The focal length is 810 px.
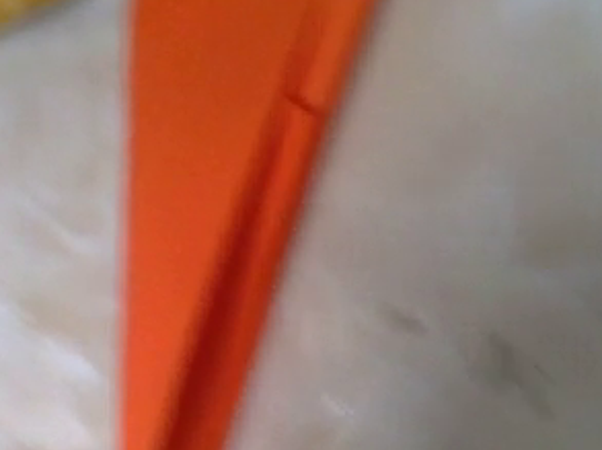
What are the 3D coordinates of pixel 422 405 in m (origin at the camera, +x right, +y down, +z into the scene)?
(0.017, 0.025, 0.112)

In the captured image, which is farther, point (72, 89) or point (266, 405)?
point (72, 89)

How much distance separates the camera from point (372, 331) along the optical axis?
0.382 feet

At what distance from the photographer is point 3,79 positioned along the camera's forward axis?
0.516 ft

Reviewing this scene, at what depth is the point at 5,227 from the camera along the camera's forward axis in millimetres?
157

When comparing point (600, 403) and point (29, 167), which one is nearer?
point (600, 403)

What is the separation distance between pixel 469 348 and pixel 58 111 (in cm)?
8.7

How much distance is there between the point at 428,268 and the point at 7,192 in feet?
0.289

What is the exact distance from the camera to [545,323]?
0.343ft

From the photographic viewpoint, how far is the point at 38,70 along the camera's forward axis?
0.152m

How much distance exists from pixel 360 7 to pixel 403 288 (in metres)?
0.039

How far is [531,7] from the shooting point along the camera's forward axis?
0.106 m

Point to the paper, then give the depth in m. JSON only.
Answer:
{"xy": [216, 118], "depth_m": 0.127}

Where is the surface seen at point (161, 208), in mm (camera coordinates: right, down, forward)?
(-23, -3, 133)

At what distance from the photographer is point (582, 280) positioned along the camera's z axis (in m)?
0.103

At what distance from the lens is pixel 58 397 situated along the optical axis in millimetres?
149
